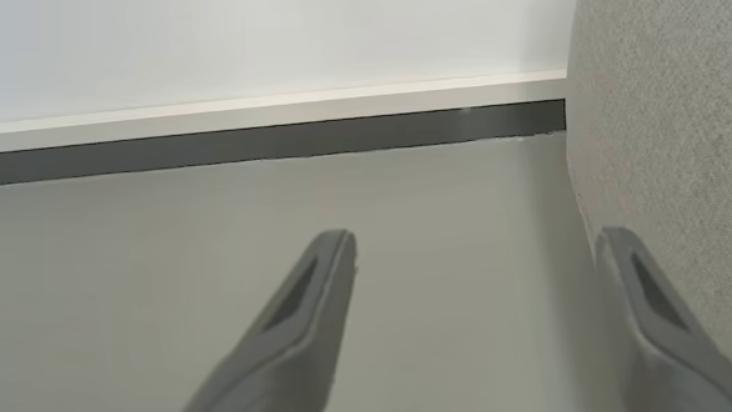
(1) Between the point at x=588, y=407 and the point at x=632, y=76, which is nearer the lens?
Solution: point at x=632, y=76
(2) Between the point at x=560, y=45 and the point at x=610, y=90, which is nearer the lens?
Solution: point at x=610, y=90
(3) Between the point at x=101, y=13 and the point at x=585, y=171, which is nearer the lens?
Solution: point at x=585, y=171
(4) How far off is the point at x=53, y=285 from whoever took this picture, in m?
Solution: 0.573
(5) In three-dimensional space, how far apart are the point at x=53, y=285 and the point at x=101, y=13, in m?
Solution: 0.228
